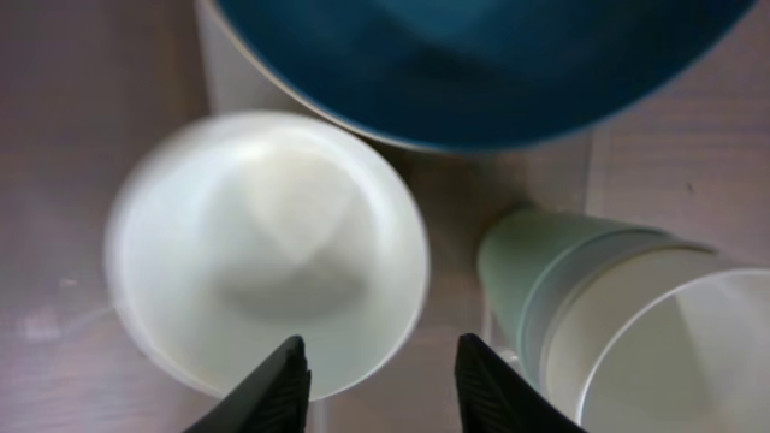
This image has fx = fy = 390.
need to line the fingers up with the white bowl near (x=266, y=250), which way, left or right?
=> It's left for the white bowl near (x=266, y=250).
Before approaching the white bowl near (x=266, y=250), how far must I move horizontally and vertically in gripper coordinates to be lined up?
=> Go 6.7 cm left and 4.1 cm down.
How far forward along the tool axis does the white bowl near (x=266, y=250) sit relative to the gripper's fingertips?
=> About 11.8 cm along the axis.
